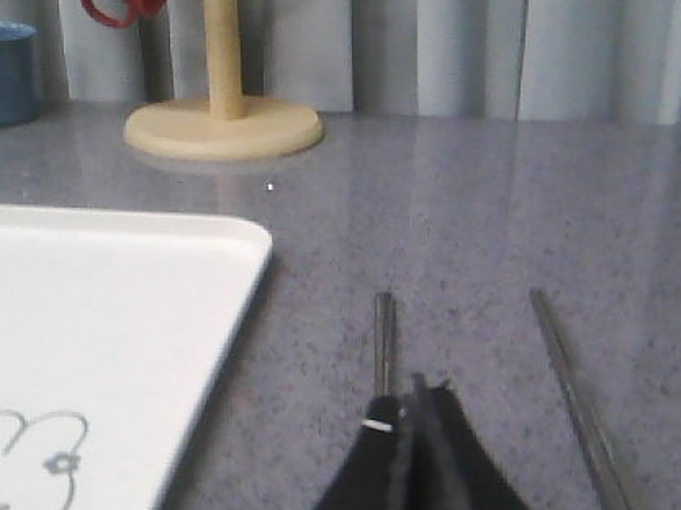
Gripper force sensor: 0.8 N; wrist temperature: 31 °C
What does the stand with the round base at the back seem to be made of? It seems to be made of light-coloured wood.
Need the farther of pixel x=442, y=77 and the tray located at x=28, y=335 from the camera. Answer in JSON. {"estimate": "pixel x=442, y=77"}
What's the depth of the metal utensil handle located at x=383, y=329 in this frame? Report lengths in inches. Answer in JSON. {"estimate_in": 14}
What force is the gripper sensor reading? The gripper force sensor reads 0.8 N.
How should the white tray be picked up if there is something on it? Keep it level and lift slowly
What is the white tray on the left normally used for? Carrying or serving food
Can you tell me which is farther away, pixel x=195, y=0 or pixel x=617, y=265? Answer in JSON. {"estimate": "pixel x=195, y=0"}
